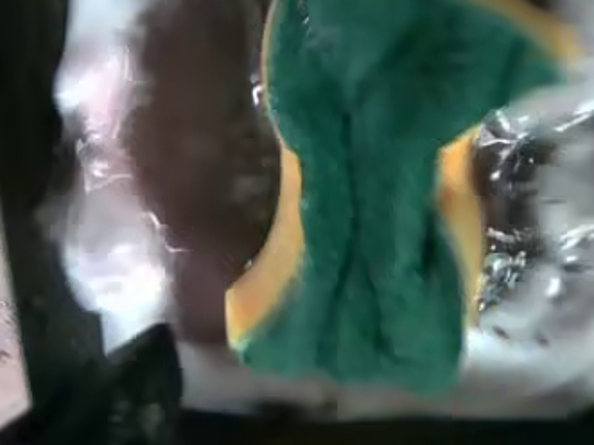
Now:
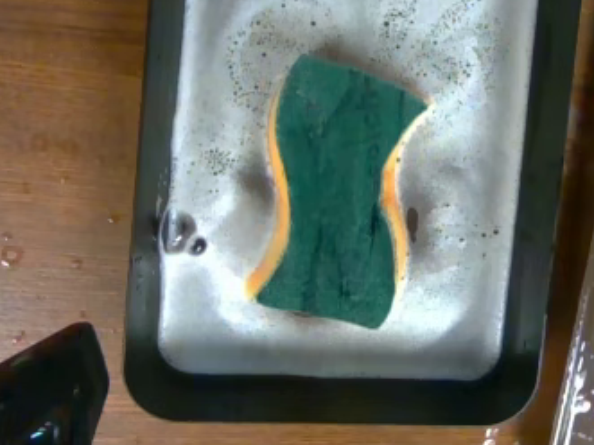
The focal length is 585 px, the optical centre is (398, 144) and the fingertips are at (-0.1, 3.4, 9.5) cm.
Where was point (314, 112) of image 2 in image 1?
[341, 60]
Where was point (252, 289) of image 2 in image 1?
[240, 329]
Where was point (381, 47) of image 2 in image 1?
out of view
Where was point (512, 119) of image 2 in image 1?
out of view
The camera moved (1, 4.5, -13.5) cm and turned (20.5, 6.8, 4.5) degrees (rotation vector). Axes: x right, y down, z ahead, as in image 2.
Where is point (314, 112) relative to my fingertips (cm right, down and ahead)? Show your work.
Match in image 1: (341, 60)
Lens distortion: small
Without the rotation = (341, 60) rotated by (-20.5, -6.8, -4.5) degrees = (269, 280)
Disparity in y = 280 − 112 = 168 px
Pixels from centre = 280 − 144 = 136 px
Depth = (focal length × move down − pixels from centre × move ahead) / disparity = (585 × 4.5 − 136 × (-13.5)) / 168 = (2632.5 − (-1836)) / 168 = 4468.5 / 168 = 26.6 cm
Right of the camera = (x − centre x) × depth / focal length = (314 − 398) × 26.6 / 585 = -3.8 cm
Down from the camera = (y − centre y) × depth / focal length = (112 − 144) × 26.6 / 585 = -1.5 cm
Offset = (right, down, depth) − fingertips = (-3.8, -1.5, 26.6) − (-0.1, 3.4, 9.5) = (-3.7, -4.9, 17.1) cm
Would closing now pinch that exact spot? no
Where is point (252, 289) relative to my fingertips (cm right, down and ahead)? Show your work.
Match in image 1: (240, 329)
Lens distortion: small
Without the rotation = (240, 329) rotated by (-20.5, -6.8, -4.5) degrees = (146, 638)
Disparity in y = 638 − 289 = 349 px
Pixels from centre = 638 − 144 = 494 px
Depth = (focal length × move down − pixels from centre × move ahead) / disparity = (585 × 4.5 − 494 × (-13.5)) / 349 = (2632.5 − (-6669)) / 349 = 9301.5 / 349 = 26.7 cm
Right of the camera = (x − centre x) × depth / focal length = (252 − 398) × 26.7 / 585 = -6.7 cm
Down from the camera = (y − centre y) × depth / focal length = (289 − 144) × 26.7 / 585 = 6.6 cm
Offset = (right, down, depth) − fingertips = (-6.7, 6.6, 26.7) − (-0.1, 3.4, 9.5) = (-6.6, 3.2, 17.2) cm
Would closing now pinch that exact spot? no
